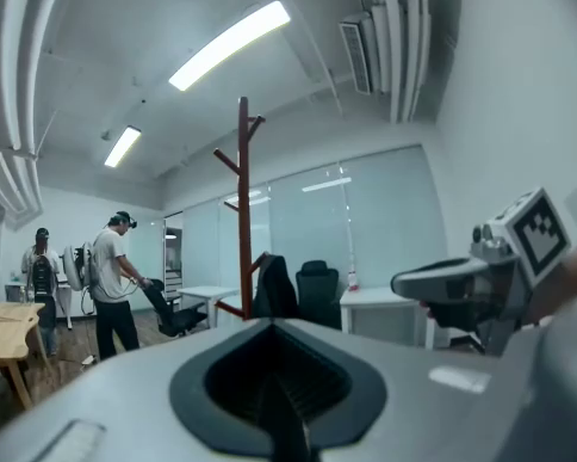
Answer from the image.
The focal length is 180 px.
### Tell me the distance between the camera and pixel [191, 190].
approximately 3.67 m

### Give the depth of the coat rack near [244, 203] relative to the camera.
approximately 0.49 m

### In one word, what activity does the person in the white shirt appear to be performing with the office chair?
Moving

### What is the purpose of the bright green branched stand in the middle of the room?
The stand is reddish-brown, not green; it appears to be for hanging coats.

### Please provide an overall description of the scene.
The photo shows a wide-angle view of an office-like room with white walls, frosted glass panels, ceiling lights and exposed pipes. Two people stand on the left near a wooden table, while desks, dark chairs and a branched wooden stand occupy the middle of the room. Gripper hardware is visible in the foreground, and a device bearing a black-and-white square marker is on the right.

